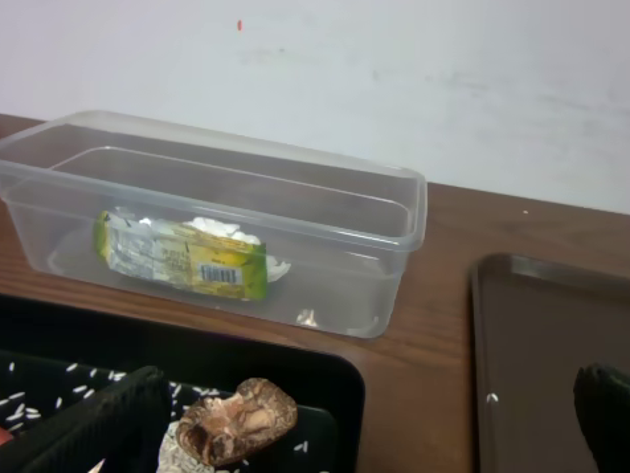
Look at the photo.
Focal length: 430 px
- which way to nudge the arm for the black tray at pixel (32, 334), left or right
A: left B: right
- A: left
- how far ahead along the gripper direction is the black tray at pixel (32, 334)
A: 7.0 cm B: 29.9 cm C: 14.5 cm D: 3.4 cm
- C: 14.5 cm
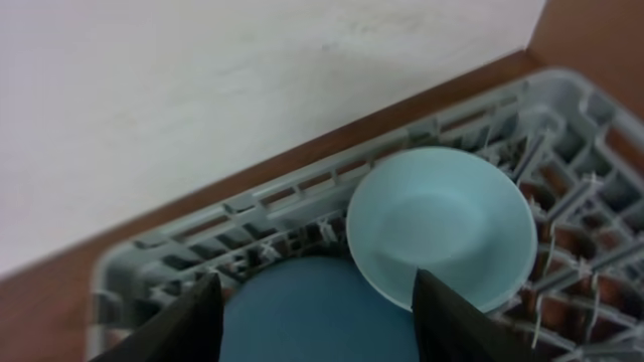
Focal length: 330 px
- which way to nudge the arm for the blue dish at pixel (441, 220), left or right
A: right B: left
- A: right
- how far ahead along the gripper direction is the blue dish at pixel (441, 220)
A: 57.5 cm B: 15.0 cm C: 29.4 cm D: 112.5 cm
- B: 15.0 cm
